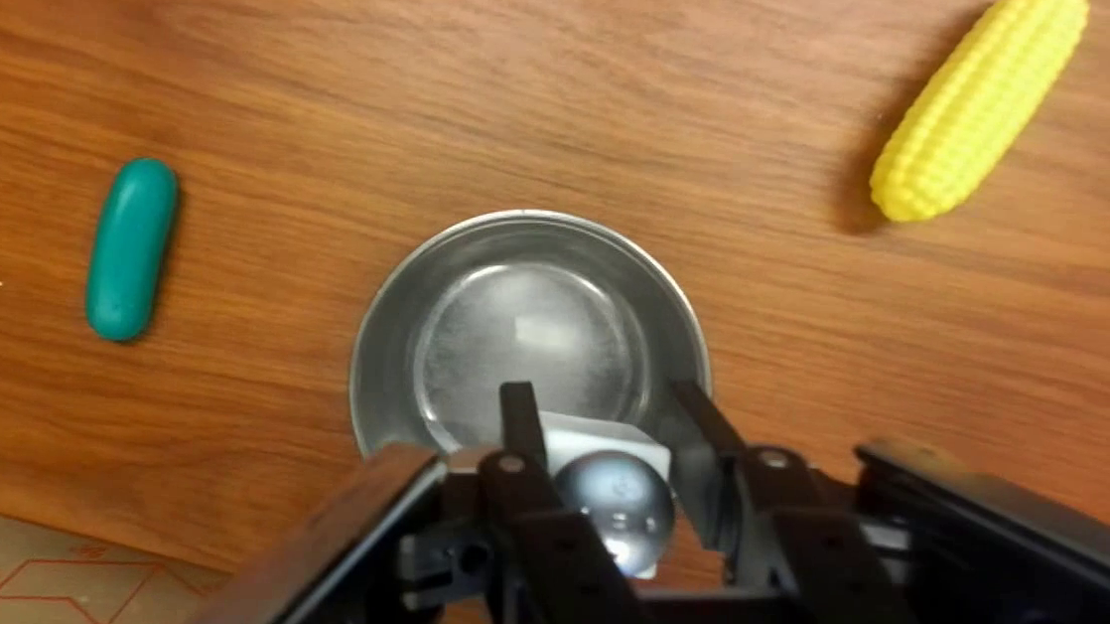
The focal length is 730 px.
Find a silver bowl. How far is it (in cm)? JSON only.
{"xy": [529, 299], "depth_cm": 28.8}
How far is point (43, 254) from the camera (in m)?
0.30
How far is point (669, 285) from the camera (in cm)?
24.0
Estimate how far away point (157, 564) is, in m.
0.36
